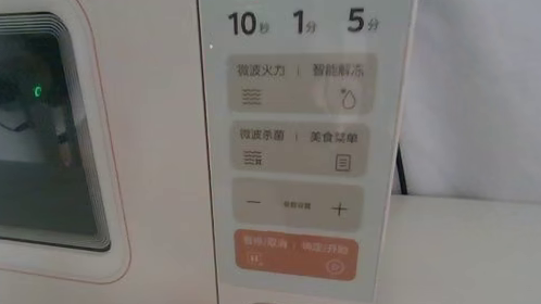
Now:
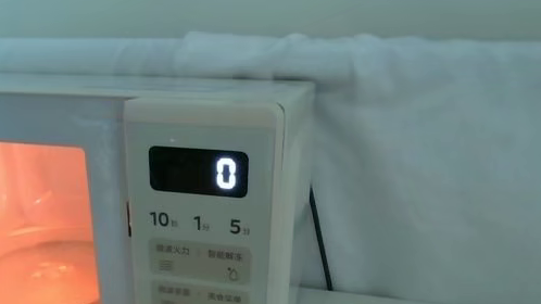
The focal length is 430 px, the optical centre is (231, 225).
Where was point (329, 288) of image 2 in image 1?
[405, 193]
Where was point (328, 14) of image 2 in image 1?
out of view
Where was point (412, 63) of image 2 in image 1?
out of view
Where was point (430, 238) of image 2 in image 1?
[534, 122]
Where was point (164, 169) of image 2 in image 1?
out of view
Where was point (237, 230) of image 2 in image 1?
[358, 26]
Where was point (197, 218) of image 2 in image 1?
[298, 14]
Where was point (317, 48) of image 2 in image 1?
out of view
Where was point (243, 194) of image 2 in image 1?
out of view
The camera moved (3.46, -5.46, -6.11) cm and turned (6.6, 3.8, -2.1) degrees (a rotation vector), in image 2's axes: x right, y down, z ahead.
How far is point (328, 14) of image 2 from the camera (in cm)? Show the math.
In image 1: out of view, so can't triangulate
Depth ≈ 51.8 cm
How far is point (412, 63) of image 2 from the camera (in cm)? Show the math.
In image 1: out of view, so can't triangulate
Depth ≈ 43.0 cm
